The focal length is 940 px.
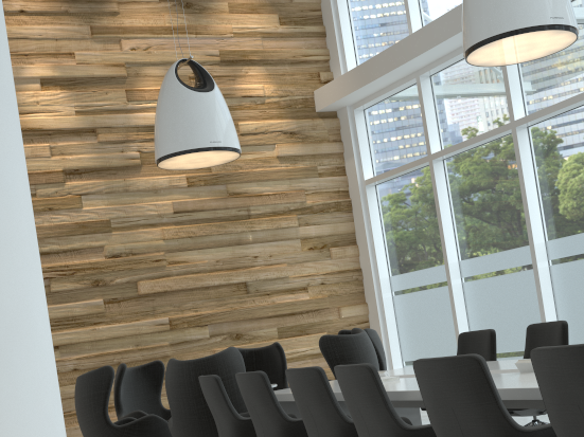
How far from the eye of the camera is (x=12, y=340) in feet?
9.59

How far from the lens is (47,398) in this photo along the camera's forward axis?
118 inches

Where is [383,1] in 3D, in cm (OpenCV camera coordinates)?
(124, -292, 1305)

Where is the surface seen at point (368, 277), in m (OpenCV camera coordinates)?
(1.09, 0.85, 13.34)

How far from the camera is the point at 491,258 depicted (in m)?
11.4

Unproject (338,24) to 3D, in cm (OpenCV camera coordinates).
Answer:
(67, -274, 1371)

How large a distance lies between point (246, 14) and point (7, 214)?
1082 cm

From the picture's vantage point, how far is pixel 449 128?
11977 millimetres

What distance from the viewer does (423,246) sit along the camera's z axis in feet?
41.3

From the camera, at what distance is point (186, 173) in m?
12.7

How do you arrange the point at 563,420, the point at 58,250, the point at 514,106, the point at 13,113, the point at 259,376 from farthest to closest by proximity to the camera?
1. the point at 58,250
2. the point at 514,106
3. the point at 259,376
4. the point at 563,420
5. the point at 13,113

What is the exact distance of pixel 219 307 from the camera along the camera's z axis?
12.6 metres

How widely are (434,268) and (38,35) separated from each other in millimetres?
5865

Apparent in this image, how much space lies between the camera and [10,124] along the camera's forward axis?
3141mm

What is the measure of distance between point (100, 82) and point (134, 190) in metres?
1.47

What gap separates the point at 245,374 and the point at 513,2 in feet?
10.9

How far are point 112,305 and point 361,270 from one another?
11.8 feet

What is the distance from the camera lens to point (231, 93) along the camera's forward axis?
13.1m

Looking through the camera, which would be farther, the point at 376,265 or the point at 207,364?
the point at 376,265

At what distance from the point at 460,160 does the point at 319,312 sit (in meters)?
2.97

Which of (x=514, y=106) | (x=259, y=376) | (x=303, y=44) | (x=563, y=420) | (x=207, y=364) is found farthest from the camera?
(x=303, y=44)

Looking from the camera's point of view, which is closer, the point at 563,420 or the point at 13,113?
the point at 13,113

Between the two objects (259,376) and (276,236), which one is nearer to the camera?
(259,376)
